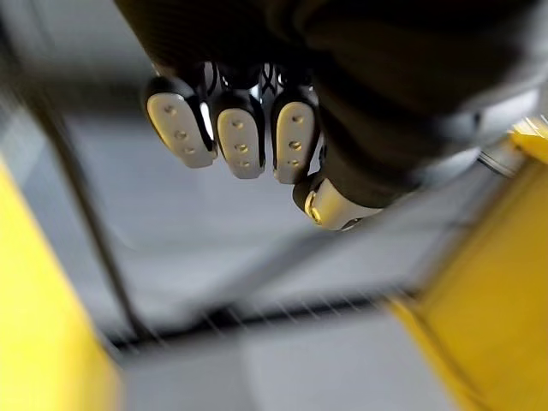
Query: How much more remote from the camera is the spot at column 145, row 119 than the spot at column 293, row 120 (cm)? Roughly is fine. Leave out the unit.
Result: 18
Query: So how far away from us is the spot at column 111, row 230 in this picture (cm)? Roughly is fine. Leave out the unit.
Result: 35
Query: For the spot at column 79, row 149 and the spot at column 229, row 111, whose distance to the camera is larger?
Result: spot at column 79, row 149
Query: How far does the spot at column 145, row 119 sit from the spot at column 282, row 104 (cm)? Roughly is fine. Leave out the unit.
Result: 25
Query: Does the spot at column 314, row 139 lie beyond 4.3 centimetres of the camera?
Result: yes
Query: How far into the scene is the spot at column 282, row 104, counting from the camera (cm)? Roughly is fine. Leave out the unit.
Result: 8
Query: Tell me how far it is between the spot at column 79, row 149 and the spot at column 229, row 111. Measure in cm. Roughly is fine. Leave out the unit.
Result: 27
